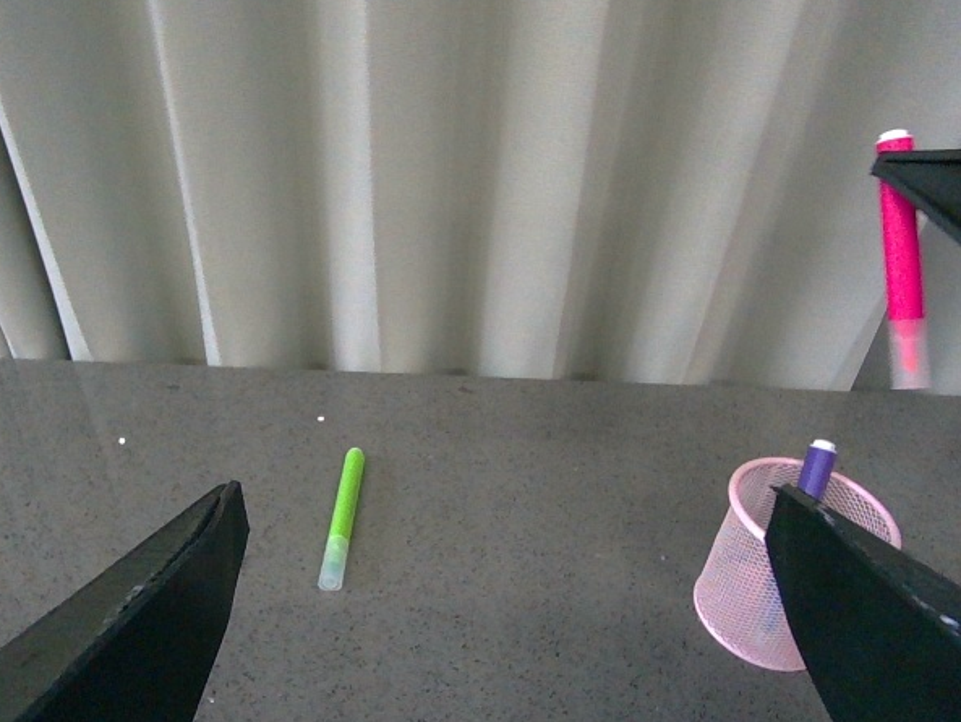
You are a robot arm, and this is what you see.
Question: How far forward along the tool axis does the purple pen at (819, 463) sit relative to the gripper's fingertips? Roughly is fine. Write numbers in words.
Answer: Two hundred twenty-nine millimetres

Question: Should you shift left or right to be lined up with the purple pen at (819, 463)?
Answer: Right

